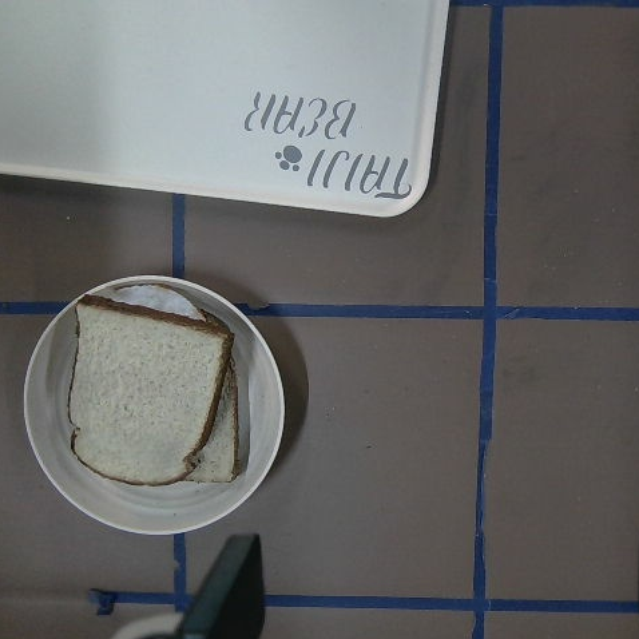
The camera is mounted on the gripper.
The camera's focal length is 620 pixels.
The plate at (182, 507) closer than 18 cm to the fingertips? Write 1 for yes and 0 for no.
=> 0
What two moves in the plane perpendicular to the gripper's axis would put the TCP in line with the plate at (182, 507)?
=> 18.6 cm to the left and 12.6 cm down
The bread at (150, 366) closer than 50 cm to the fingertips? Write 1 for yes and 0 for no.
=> 1
